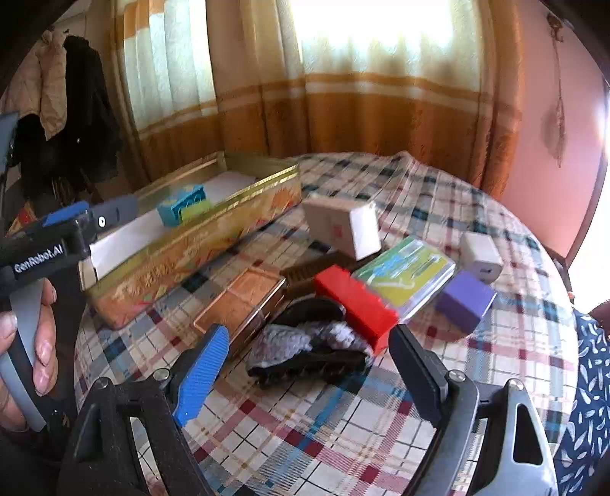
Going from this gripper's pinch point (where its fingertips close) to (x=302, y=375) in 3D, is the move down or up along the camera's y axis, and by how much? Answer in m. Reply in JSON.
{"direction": "down", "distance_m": 0.026}

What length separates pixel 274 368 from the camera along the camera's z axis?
12.0 centimetres

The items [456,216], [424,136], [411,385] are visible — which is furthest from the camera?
[424,136]

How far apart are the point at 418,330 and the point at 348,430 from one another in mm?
87

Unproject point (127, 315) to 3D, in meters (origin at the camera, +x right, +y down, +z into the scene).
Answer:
(-0.164, 0.047, 0.163)

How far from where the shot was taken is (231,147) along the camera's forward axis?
71.4cm

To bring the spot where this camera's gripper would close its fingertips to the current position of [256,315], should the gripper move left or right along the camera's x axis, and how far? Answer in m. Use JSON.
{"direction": "left", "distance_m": 0.037}

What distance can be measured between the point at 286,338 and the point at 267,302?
46 millimetres

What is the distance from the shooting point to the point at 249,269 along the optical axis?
197 mm

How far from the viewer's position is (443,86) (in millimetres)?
425

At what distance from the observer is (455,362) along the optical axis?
126mm

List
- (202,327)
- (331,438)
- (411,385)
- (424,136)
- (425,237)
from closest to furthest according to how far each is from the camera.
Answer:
(411,385) < (331,438) < (202,327) < (425,237) < (424,136)

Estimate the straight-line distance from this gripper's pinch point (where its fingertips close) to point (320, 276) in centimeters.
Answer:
4.3

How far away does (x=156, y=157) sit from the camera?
1081 mm

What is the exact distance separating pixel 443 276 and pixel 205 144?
1.05 meters

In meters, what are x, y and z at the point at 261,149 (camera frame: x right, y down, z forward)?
(-0.168, -0.411, 0.767)

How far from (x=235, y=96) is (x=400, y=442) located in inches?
34.48

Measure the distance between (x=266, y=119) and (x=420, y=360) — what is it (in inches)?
33.17

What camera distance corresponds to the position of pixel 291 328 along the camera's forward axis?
132 millimetres

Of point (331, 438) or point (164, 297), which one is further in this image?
point (164, 297)

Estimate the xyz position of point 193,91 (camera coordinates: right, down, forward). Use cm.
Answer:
(-49.1, -74.0, 71.9)

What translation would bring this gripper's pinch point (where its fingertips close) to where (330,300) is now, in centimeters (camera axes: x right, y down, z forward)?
(1.2, -1.5, 0.2)

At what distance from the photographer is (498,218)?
0.770 ft

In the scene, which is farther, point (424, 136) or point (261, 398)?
point (424, 136)

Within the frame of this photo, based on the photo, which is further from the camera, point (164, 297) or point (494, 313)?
point (164, 297)

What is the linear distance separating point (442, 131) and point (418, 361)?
67.8 centimetres

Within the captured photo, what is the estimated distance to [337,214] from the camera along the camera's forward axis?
0.584 feet
